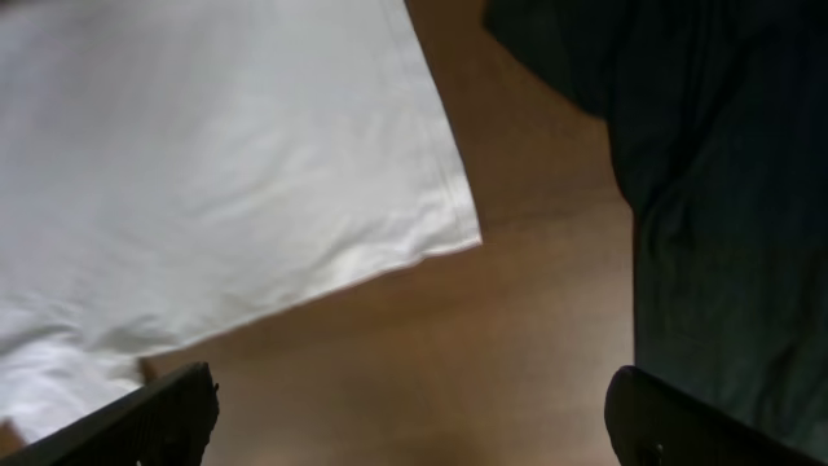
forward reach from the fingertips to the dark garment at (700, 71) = 308 mm.
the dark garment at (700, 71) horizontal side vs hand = Right.
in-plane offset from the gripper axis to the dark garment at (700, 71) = Right: 245 mm, then up: 48 mm.
